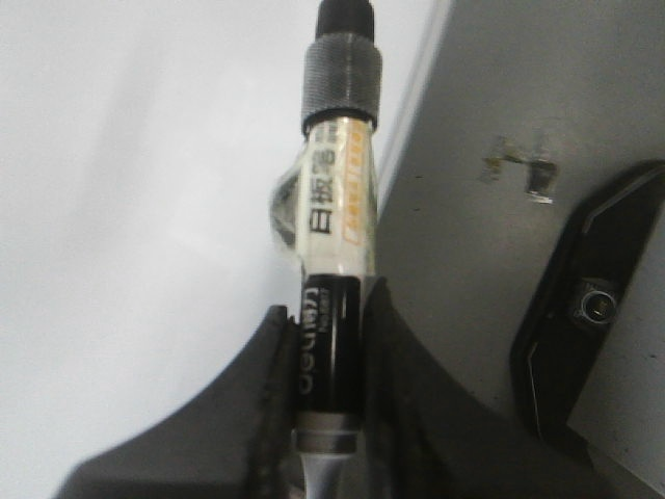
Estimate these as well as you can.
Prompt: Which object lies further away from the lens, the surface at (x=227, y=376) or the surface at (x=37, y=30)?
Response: The surface at (x=37, y=30).

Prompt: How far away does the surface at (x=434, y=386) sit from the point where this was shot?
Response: 8.7 cm.

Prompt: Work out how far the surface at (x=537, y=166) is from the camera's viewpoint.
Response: 98.8 cm.

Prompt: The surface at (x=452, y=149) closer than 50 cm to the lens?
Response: Nope.

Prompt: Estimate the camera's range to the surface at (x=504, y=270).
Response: 99.8 cm.

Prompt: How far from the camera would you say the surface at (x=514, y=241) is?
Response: 99.5 cm.

